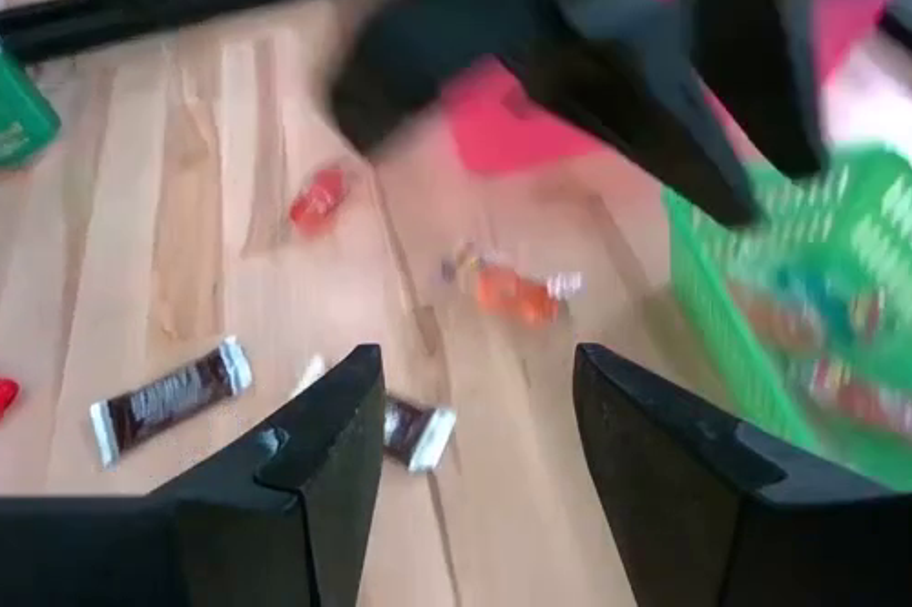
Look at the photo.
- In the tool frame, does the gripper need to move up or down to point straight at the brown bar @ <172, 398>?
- down
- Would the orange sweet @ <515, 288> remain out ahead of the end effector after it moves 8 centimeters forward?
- yes
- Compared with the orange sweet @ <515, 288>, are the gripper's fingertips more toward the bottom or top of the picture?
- bottom
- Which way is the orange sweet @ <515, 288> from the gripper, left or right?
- right
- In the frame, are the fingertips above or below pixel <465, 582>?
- above
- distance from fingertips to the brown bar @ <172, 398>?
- 22.7 centimeters
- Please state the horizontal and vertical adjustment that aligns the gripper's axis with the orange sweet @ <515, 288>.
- right: 2.9 centimeters, then down: 5.8 centimeters
